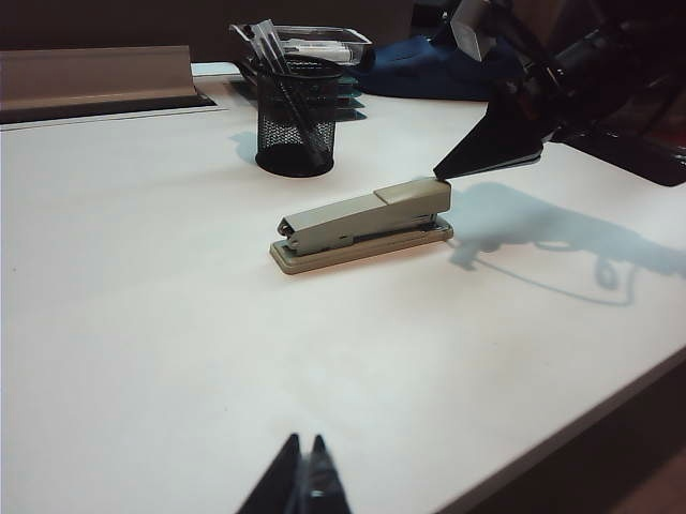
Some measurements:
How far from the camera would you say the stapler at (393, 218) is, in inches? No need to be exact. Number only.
15
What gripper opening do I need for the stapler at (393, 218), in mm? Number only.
47
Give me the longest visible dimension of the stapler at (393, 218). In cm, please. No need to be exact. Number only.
15
